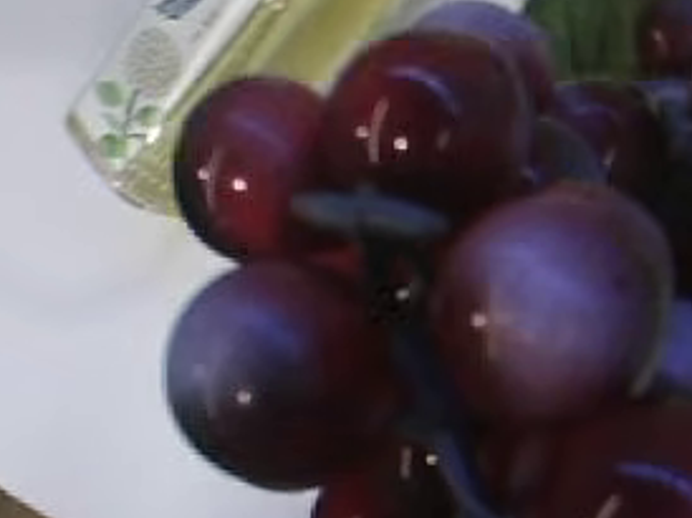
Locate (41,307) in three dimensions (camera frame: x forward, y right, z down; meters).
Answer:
(0.608, -0.140, 0.023)

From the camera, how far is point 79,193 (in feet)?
1.962

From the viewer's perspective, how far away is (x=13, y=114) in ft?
2.050

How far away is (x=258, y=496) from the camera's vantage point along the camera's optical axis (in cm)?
52.7

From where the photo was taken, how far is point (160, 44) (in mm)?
482

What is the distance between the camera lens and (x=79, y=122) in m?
0.505

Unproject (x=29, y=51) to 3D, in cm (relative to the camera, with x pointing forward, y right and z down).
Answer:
(62.1, -14.6, -9.7)

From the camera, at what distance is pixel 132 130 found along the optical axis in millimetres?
487

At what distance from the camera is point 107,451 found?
22.78 inches

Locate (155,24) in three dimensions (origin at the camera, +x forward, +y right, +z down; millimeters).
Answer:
(484, -69, -87)

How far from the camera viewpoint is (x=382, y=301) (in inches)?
3.87

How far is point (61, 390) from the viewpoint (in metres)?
0.597
